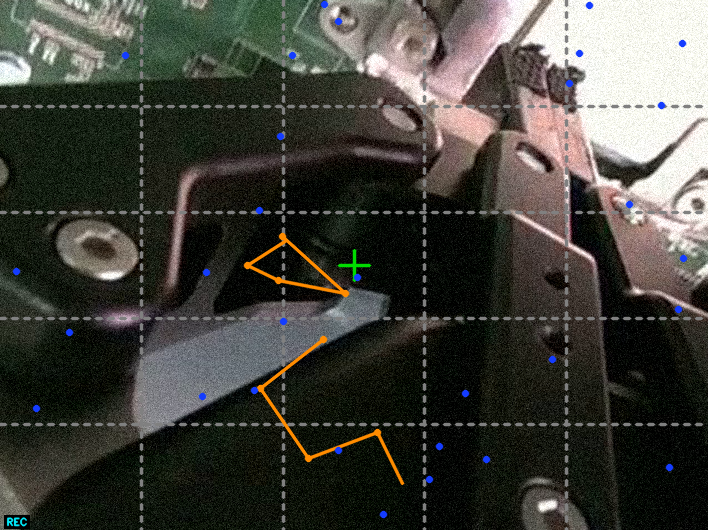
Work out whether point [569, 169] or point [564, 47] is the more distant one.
point [564, 47]
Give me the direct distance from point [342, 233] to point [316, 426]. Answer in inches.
~1.6 inches
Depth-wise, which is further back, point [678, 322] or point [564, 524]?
point [678, 322]
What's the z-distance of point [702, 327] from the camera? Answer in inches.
~4.0 inches
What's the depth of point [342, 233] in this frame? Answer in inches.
~4.4 inches
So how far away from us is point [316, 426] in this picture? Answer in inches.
~3.0 inches
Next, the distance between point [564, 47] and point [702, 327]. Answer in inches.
~2.8 inches
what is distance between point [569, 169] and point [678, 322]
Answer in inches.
~1.5 inches
